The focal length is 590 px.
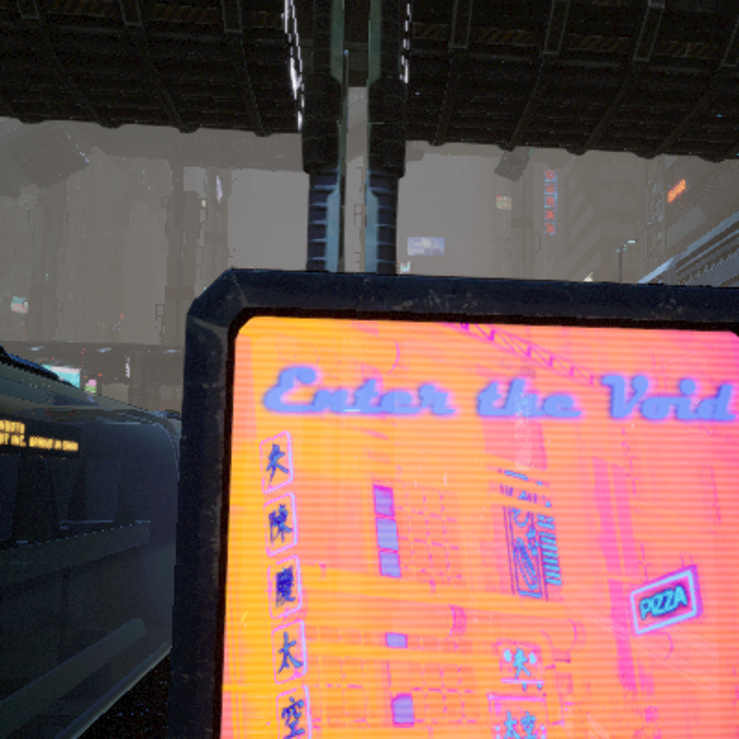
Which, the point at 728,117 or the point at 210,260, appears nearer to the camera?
the point at 728,117

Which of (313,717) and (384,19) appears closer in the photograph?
(313,717)

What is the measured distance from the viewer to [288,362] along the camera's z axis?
124 ft

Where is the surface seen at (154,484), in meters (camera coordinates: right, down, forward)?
(-2.76, 1.54, 7.76)

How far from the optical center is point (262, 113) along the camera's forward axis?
34.2 feet

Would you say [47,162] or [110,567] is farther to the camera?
[47,162]

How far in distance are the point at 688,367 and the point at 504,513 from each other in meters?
30.8

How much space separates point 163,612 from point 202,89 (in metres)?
7.82

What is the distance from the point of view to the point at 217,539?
6.83 ft

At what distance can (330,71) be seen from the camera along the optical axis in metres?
8.75

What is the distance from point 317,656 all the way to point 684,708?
742cm

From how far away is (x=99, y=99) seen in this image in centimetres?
1032

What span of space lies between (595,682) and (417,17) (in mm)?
12268

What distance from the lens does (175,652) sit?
2009 millimetres

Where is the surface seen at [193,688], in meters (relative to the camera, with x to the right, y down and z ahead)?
(-0.60, 1.11, 1.99)

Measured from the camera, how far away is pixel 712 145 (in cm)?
1083

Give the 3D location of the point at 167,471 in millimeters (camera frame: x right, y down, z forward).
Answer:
(-2604, 1372, 7791)

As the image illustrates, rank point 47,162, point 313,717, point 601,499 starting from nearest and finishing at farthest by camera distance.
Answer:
1. point 313,717
2. point 601,499
3. point 47,162

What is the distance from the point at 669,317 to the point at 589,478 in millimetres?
26902

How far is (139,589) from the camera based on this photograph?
24.6ft

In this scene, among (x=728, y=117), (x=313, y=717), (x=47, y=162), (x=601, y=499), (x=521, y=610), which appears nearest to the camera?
(x=313, y=717)

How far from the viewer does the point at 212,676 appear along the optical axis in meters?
1.99

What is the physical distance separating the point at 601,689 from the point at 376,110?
36.5 ft
